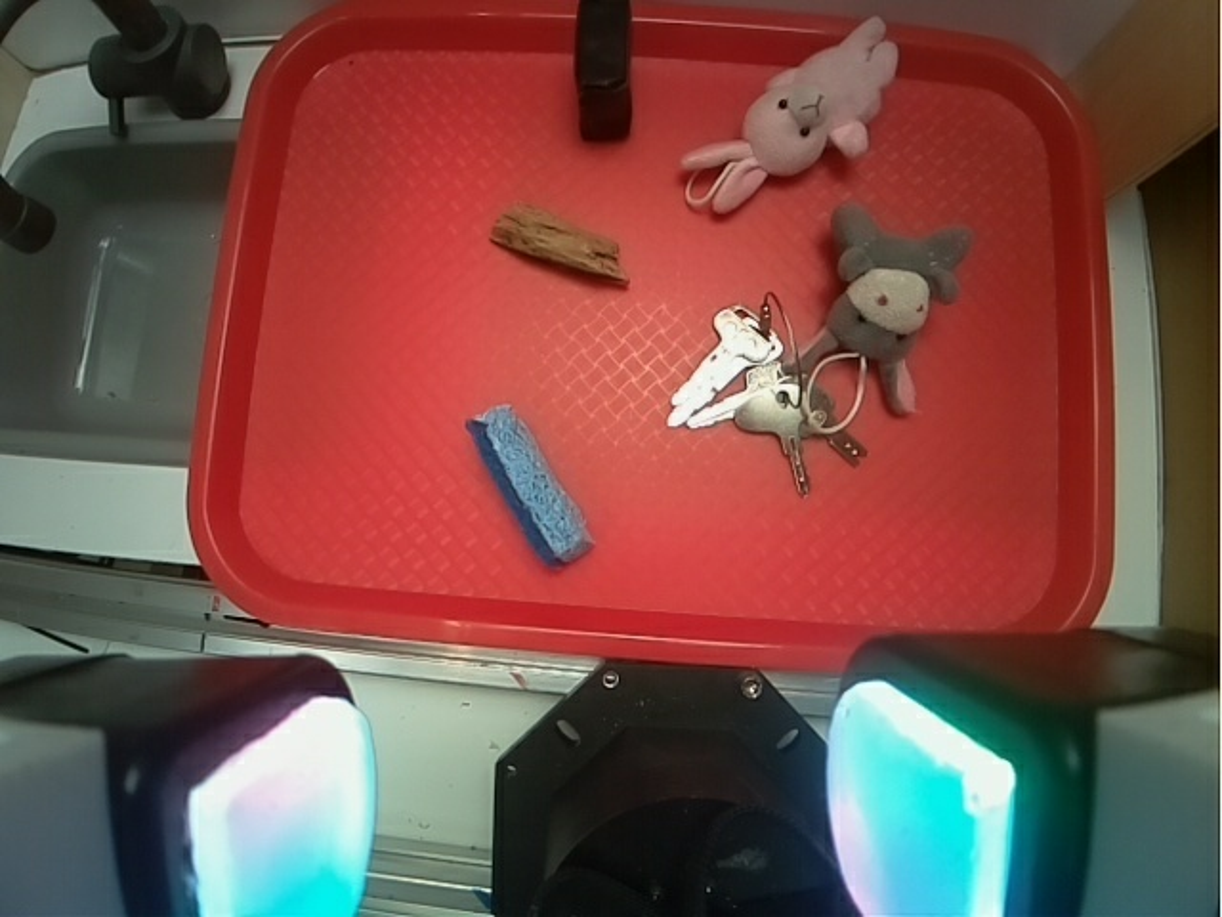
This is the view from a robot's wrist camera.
What's the grasp width for the blue sponge at <531, 484>? Give it in inches. -> 0.9
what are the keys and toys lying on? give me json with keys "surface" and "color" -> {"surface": "tray", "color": "red"}
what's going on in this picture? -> a gripper is facing a tray that holds two plush toys, a bunch of keys, a blue sponge, a piece of wood and a black object, with a sink off to the left.
Which of these two is further from the camera: the gray sink at <96, 308>, the pink-white plush bunny at <802, 115>? -> gray sink
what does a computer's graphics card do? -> it handles the calculations needed to draw images and video on the screen.
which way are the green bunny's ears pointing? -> the bunny is actually pink, not green, and its ears point toward the lower left.
